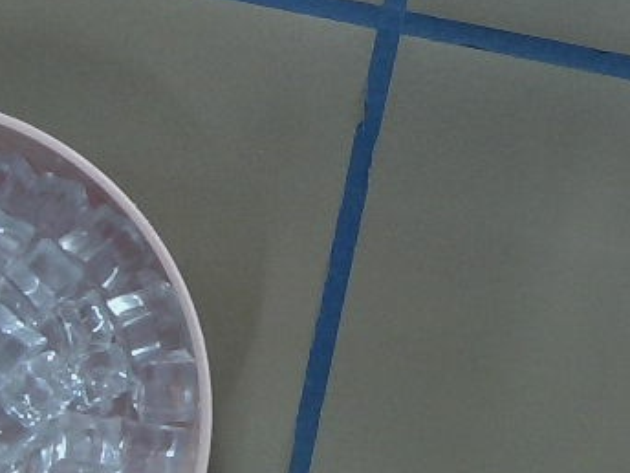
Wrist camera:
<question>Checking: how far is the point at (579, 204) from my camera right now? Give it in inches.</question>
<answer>That's 14.1 in.</answer>
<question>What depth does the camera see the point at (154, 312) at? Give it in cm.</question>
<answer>Estimated at 30.5 cm.</answer>
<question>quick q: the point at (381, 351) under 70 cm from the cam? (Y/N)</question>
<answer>Y</answer>
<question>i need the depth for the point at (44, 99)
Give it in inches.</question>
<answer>Its depth is about 14.5 in.</answer>
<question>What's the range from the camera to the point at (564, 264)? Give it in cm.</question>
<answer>The depth is 35.9 cm.</answer>
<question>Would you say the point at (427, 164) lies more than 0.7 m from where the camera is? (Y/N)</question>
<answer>N</answer>
